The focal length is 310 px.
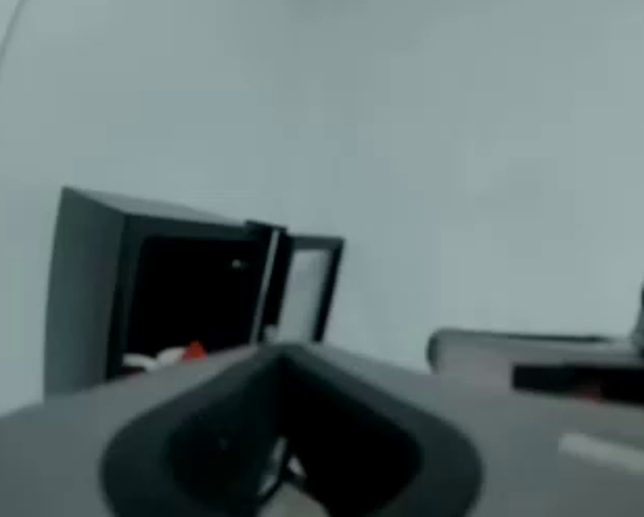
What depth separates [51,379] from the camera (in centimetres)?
58.9

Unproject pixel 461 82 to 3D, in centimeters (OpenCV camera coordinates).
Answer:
(44.6, -51.9, 84.8)

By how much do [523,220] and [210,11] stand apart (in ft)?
3.592

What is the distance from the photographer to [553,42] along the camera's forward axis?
0.704 metres

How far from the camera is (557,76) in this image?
2.352 ft

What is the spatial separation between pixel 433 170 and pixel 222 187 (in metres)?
0.665

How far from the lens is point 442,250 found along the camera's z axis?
36.08 inches

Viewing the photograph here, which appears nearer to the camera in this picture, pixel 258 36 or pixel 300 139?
pixel 258 36

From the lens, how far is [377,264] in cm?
101.0

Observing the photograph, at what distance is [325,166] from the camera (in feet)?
3.548

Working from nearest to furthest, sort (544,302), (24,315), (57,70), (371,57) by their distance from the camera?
(57,70)
(24,315)
(544,302)
(371,57)

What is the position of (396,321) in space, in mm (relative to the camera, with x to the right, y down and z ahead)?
(228, 195, 989)

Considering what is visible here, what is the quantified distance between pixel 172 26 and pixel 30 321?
2.830 ft

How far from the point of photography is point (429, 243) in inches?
36.75

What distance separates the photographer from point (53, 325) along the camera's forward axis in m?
0.566

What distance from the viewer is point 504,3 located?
2.447 feet

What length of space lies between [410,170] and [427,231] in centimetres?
19.3

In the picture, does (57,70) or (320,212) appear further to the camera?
(320,212)

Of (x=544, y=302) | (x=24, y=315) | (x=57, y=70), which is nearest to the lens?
(x=57, y=70)

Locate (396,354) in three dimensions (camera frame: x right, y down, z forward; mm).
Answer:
(230, 301, 993)

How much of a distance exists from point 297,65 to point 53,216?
101.3 centimetres

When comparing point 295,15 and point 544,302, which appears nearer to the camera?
point 544,302

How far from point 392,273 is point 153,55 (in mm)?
935
